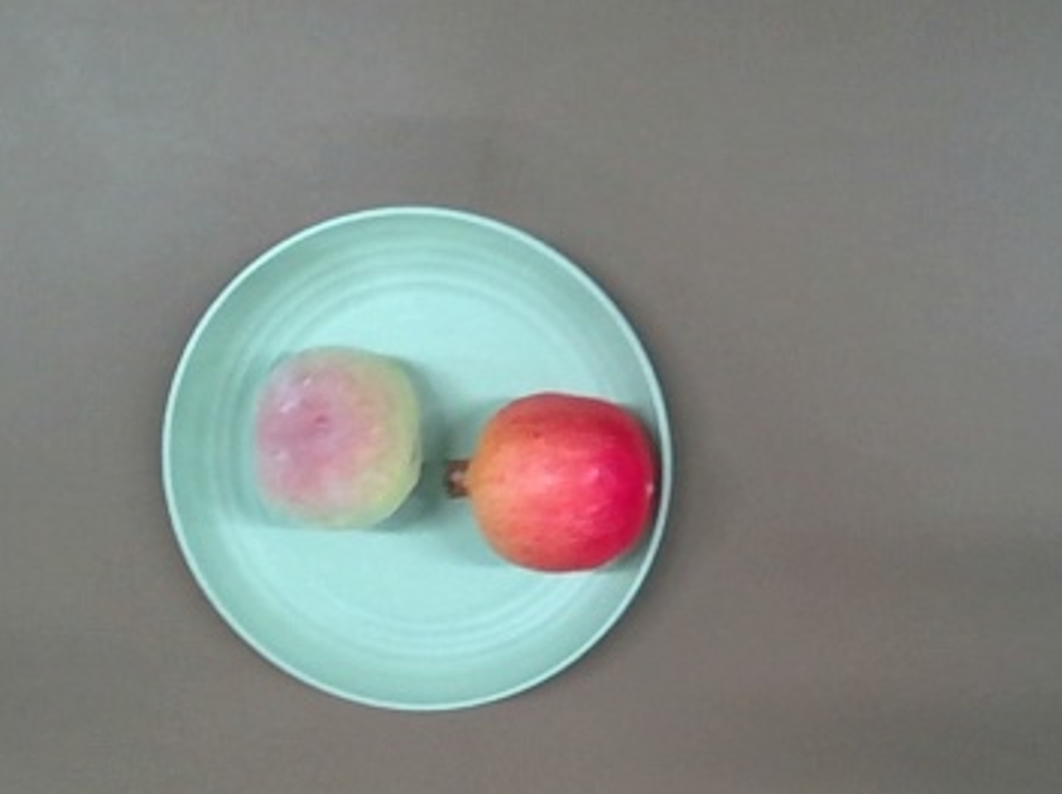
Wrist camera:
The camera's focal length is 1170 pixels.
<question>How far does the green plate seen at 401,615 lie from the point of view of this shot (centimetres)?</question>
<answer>about 55.0 cm</answer>
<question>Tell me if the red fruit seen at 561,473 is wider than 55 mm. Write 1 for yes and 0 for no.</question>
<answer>1</answer>
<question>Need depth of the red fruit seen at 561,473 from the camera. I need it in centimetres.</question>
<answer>about 46.4 cm</answer>
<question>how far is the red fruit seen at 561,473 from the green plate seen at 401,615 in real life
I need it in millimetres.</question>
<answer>about 130 mm</answer>
